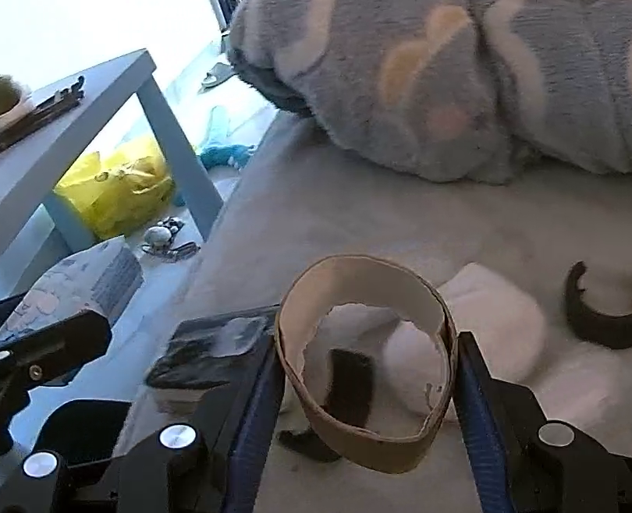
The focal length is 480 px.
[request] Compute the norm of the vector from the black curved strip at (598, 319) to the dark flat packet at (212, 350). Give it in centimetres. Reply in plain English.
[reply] Straight-line distance, the black curved strip at (598, 319) to the dark flat packet at (212, 350): 18.1 cm.
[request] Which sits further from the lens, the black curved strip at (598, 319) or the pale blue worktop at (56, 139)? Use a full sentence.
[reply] In this photo, of the pale blue worktop at (56, 139) and the black curved strip at (598, 319), the more distant one is the pale blue worktop.
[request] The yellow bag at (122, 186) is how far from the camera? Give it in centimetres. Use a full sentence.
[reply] From the viewpoint of this photo, the yellow bag at (122, 186) is 116.0 cm away.
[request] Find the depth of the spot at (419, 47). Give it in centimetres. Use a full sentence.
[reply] From the look of it, the spot at (419, 47) is 23.6 cm from the camera.
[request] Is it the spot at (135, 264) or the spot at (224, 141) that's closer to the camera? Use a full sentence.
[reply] Depth-wise, of the spot at (135, 264) and the spot at (224, 141), the nearer is the spot at (135, 264).
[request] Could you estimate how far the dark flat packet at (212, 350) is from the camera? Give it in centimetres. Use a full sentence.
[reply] Measured from the camera, the dark flat packet at (212, 350) is 22.6 cm away.
